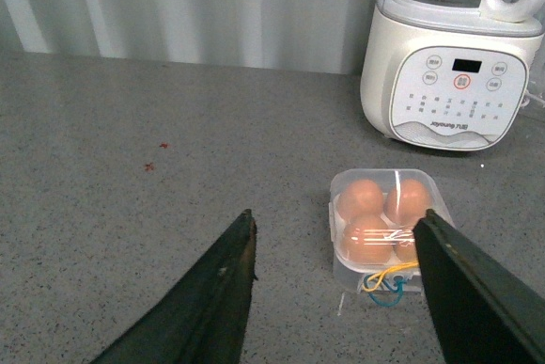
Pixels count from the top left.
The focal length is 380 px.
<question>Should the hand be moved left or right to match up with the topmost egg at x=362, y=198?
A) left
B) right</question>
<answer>B)</answer>
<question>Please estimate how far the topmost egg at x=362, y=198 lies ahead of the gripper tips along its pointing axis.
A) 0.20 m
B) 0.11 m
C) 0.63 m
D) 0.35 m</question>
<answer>A)</answer>
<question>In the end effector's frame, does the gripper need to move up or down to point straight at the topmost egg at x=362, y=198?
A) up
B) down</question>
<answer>B)</answer>
